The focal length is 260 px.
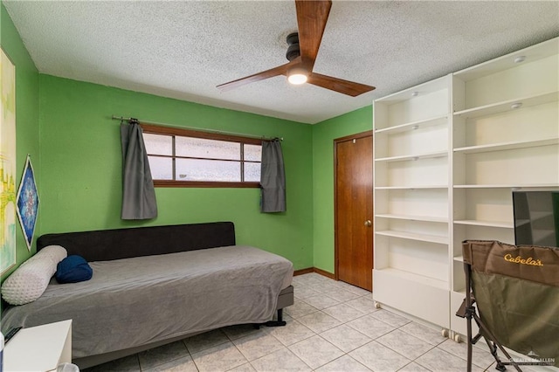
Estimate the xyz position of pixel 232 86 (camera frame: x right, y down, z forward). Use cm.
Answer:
(-39, -83, 219)

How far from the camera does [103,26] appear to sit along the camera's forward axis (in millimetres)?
1861

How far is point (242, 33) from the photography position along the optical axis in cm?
195

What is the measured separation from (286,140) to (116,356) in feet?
11.0

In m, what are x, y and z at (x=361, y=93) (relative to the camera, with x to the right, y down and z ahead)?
(0.70, -0.80, 2.25)

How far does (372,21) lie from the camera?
181cm

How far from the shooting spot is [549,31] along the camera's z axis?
1.94 metres

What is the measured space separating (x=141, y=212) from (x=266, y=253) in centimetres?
149

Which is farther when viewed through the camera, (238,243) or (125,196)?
(238,243)

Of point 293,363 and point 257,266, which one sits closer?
point 293,363

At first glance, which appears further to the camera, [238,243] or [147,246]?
[238,243]

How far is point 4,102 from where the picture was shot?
5.25ft

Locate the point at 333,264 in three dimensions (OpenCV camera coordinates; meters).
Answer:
(0.85, 1.24, 4.15)

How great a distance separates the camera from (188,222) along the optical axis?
3377mm

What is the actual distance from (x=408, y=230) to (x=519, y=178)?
1.19m

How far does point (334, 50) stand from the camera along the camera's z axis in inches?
86.0

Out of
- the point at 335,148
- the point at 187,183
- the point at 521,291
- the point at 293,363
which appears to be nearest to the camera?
the point at 521,291

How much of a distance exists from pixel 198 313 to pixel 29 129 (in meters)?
2.12

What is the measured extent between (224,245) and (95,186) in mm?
1619

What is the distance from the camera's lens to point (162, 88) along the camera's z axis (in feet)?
9.85

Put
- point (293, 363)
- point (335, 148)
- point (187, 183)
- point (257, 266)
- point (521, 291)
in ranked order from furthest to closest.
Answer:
point (335, 148), point (187, 183), point (257, 266), point (293, 363), point (521, 291)

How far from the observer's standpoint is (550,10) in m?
1.71

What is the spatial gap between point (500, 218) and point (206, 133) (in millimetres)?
3359
